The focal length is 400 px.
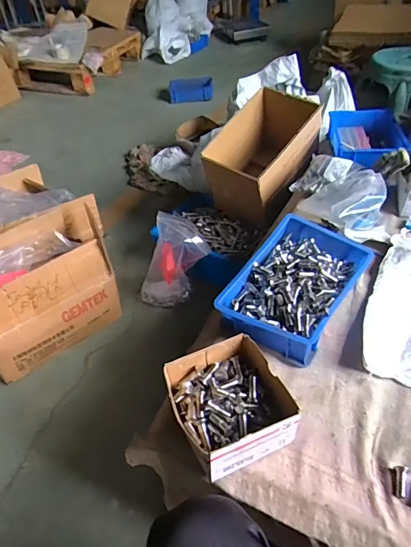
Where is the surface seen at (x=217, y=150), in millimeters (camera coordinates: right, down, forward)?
(35, -359, 1177)

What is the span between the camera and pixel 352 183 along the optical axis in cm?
91.7

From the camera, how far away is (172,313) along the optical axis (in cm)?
115.7

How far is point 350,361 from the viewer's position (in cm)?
63.7

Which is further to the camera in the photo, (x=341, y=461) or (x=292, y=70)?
(x=292, y=70)

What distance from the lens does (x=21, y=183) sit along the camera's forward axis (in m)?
1.39

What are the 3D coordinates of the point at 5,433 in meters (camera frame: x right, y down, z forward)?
(-0.459, 0.369, 0.927)

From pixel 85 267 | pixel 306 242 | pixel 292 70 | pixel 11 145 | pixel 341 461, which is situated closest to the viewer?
pixel 341 461

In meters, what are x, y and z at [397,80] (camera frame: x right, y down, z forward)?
(0.807, -0.813, 1.699)

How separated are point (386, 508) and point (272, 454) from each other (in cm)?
14.8

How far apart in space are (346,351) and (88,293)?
66.0 cm

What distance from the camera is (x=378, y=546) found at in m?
0.47

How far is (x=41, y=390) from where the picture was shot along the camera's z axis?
998 mm

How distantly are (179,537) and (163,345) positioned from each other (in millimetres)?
716

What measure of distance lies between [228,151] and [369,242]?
565mm

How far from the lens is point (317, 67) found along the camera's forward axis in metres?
2.47

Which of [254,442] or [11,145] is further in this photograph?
[11,145]

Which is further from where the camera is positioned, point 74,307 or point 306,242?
point 74,307

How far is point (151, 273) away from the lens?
46.04 inches

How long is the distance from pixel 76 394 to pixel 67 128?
1.85 metres

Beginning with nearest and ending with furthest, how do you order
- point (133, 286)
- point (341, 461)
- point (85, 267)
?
point (341, 461), point (85, 267), point (133, 286)

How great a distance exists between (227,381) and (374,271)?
0.38 m

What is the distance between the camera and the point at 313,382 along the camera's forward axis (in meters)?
0.62
